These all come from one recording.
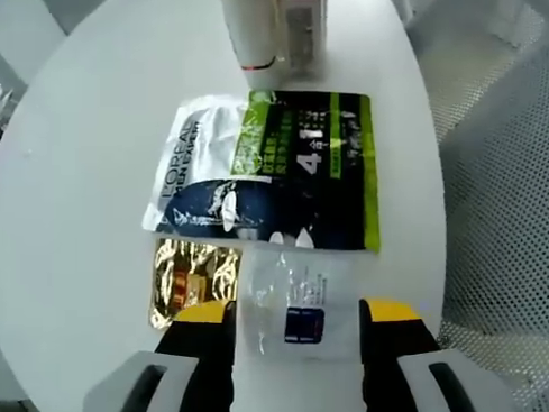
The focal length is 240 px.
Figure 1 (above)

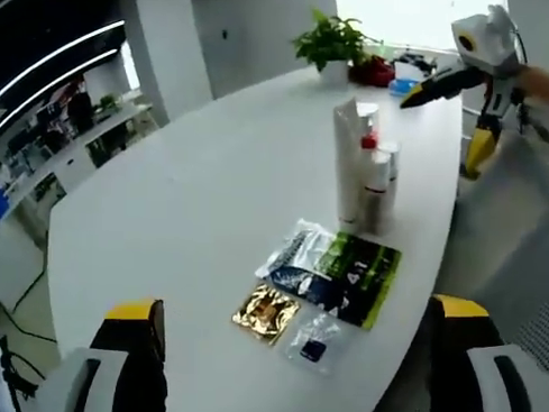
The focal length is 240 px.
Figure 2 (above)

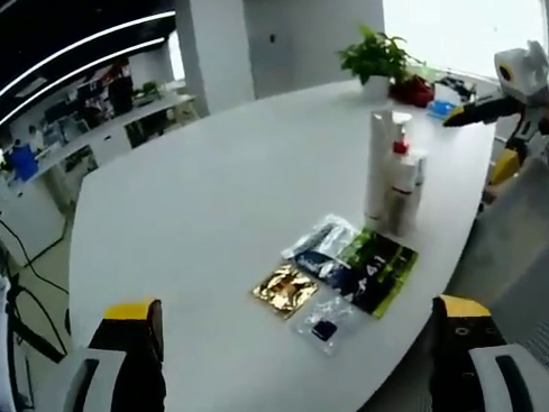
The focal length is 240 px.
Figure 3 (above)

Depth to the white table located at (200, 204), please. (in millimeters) 473
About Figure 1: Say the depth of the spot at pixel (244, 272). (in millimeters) 140
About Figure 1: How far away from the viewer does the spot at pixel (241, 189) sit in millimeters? 153
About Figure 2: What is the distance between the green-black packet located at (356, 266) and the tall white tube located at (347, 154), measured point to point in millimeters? 141
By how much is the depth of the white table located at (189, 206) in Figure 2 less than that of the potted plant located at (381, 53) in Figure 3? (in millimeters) 378
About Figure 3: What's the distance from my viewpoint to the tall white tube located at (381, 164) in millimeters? 262
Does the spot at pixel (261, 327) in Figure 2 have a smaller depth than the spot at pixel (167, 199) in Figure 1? No
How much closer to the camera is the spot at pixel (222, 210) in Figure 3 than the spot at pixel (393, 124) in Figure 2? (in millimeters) 132
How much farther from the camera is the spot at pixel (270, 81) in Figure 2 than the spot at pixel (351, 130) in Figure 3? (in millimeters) 652
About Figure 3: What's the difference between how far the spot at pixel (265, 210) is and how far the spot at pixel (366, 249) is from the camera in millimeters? 116
